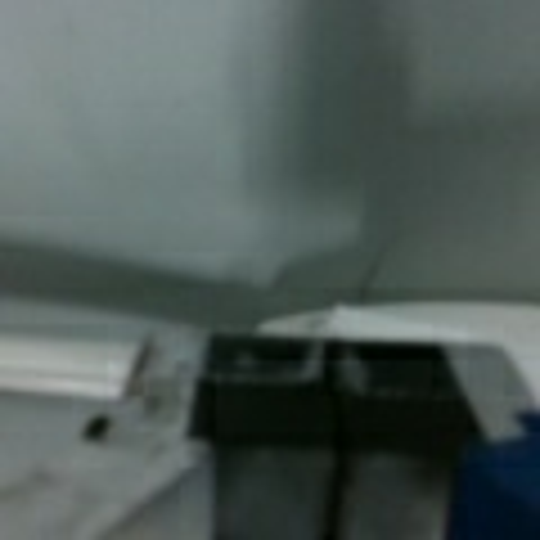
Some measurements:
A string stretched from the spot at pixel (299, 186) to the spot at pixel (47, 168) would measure 0.03 metres.
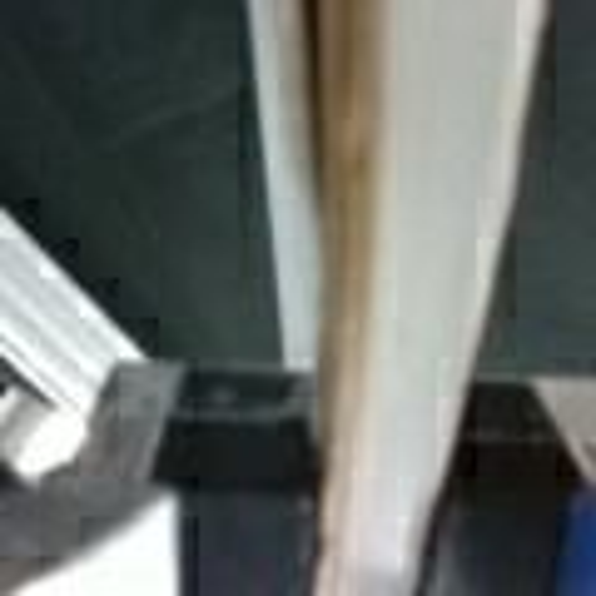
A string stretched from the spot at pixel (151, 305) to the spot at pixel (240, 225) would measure 0.15 metres.
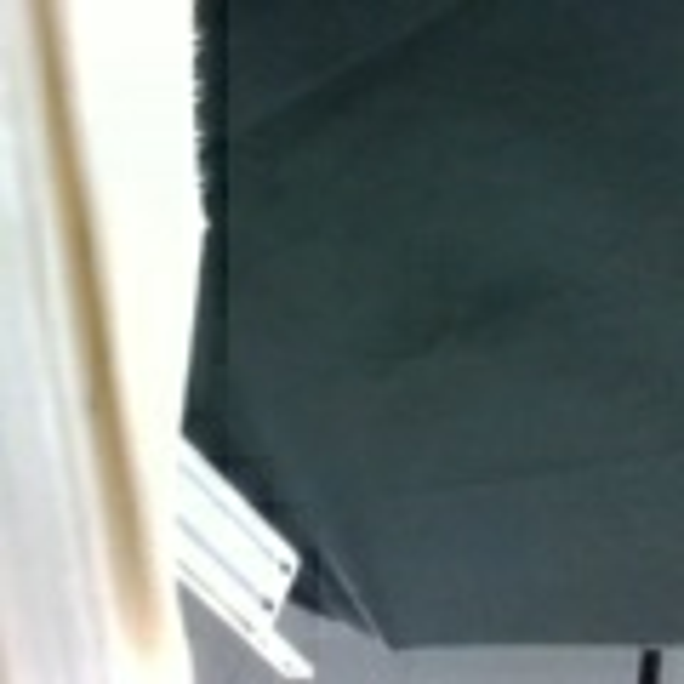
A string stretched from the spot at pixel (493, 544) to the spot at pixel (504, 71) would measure 0.44 metres.
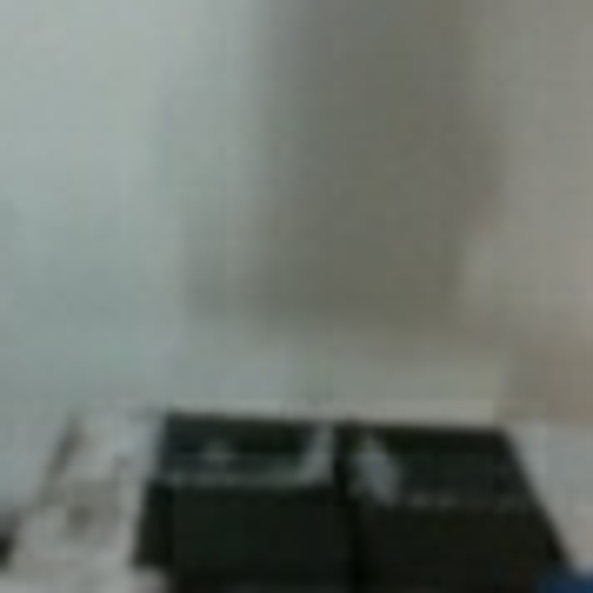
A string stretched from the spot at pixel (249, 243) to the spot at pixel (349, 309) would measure 0.01 metres.
